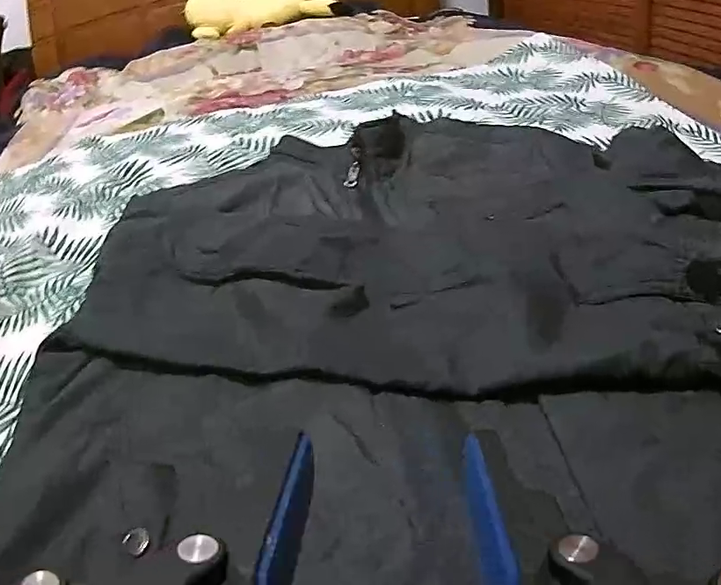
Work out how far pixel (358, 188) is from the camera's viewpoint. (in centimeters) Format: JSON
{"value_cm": 51.7}
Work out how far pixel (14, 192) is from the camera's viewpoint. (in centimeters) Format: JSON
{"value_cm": 74.1}
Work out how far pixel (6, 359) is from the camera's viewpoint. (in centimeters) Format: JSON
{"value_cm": 35.7}
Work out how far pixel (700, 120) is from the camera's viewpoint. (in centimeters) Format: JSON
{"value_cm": 59.9}
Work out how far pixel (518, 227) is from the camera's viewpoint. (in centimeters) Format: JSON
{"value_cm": 39.0}
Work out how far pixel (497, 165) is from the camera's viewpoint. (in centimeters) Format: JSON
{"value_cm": 51.6}
